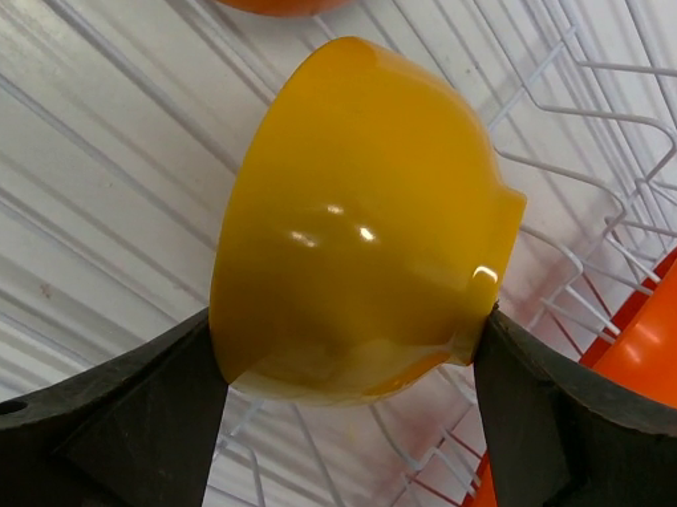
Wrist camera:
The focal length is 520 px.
**Question:** Which is closest to the camera between pixel (60,451) and pixel (588,4)?
**Answer:** Pixel (60,451)

**Question:** Does pixel (304,404) lie farther from the camera than pixel (546,414)? Answer yes or no.
**Answer:** Yes

**Question:** Depth to pixel (528,60), please. Round it.
**Answer:** 0.26 m

**Question:** Depth reading at pixel (451,272)? Round it.
**Answer:** 0.12 m

**Question:** Please give distance of pixel (528,60) from pixel (451,272). Round it.
**Answer:** 0.19 m

